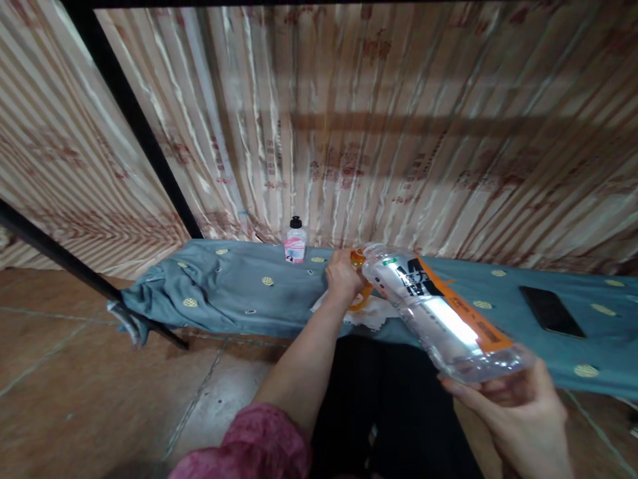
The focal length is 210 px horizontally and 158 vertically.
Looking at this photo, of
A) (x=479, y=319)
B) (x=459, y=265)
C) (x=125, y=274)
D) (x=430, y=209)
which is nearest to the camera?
(x=479, y=319)

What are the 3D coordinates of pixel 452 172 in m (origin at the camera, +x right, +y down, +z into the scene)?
(0.518, -0.345, 0.873)

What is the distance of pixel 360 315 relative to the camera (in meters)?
0.485

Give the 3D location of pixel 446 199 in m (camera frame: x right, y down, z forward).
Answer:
(0.538, -0.223, 0.943)

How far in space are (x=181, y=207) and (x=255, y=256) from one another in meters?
0.298

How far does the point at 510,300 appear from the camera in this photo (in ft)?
1.912

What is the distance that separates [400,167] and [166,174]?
0.775 meters

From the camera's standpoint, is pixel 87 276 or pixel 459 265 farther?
pixel 459 265

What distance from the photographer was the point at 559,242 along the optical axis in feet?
3.474

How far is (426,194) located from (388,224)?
0.740 ft

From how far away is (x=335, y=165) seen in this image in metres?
0.849

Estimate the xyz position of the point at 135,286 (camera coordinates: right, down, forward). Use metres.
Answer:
(-0.476, 0.161, 0.518)

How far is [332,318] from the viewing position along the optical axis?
12.28 inches

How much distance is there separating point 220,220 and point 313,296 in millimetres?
959

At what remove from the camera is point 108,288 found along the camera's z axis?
1.453ft

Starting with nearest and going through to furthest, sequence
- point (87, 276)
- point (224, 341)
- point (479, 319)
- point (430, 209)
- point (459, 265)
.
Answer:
point (479, 319), point (87, 276), point (459, 265), point (224, 341), point (430, 209)

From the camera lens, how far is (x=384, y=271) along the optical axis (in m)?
0.287

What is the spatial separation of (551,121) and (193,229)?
1186mm

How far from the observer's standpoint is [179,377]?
67.9 centimetres

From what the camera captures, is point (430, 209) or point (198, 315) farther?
point (430, 209)

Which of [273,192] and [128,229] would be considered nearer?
[273,192]

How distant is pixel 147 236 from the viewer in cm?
137.9

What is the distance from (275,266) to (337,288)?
310 mm
